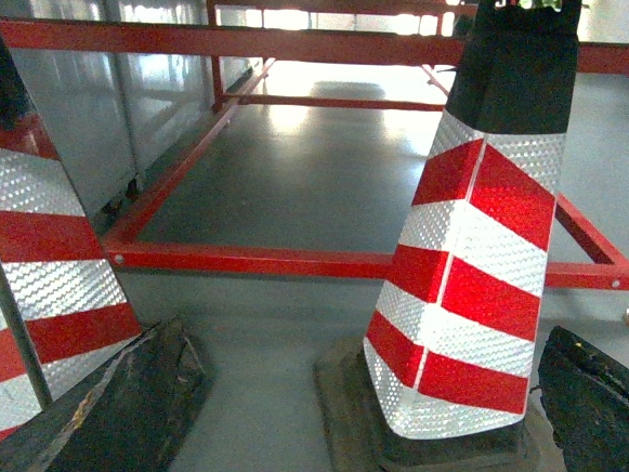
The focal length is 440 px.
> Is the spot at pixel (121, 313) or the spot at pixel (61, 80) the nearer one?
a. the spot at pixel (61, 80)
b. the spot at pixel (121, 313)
b
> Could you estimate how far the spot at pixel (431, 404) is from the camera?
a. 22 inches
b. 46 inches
a
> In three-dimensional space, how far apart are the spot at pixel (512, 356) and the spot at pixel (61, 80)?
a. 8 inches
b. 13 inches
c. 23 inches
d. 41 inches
d
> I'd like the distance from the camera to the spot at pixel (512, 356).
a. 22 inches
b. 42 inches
a
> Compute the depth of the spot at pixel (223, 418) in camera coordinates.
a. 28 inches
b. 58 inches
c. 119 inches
a
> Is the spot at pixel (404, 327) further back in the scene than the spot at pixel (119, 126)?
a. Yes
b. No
b
